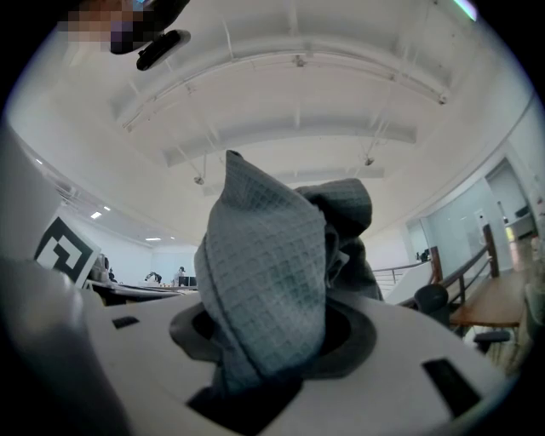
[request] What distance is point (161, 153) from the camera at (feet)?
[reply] The depth is 6.5 feet.
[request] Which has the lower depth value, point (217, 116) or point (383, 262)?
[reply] That would be point (217, 116).
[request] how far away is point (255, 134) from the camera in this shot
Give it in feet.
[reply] The camera is 6.8 feet from point (255, 134).
